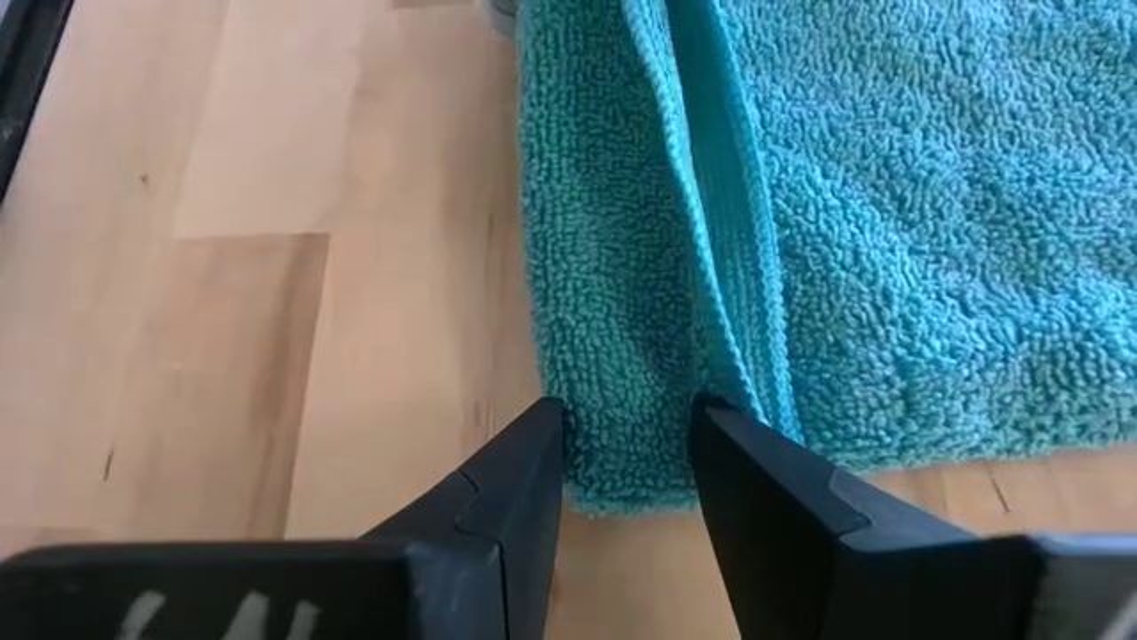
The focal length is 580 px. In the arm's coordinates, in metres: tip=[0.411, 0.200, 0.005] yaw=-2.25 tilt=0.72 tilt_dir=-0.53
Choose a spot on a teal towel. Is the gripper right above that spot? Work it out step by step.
Teal towel: at (830, 171)
Going straight down, the gripper lands at: (625, 424)
Error right in the picture ≈ 0.048 m
Error up in the picture ≈ 0.058 m
Picture right, in the arm's axes = (cos(yaw), sin(yaw)) = (cos(-2.25), sin(-2.25)) = (-0.628, -0.778)
Picture up, in the arm's axes = (-sin(yaw), cos(yaw)) = (0.778, -0.628)
Move = error right · picture right + error up · picture up = 0.048 · (-0.628, -0.778) + 0.058 · (0.778, -0.628) = (0.015, -0.074) m
New position = tip + move = (0.411, 0.200) + (0.015, -0.074) = (0.426, 0.126) m
Length of the move = √(0.015² + (-0.074)²) = 0.076 m
Lined up (within 0.02 m)? 0.076 ≥ 0.02, so no
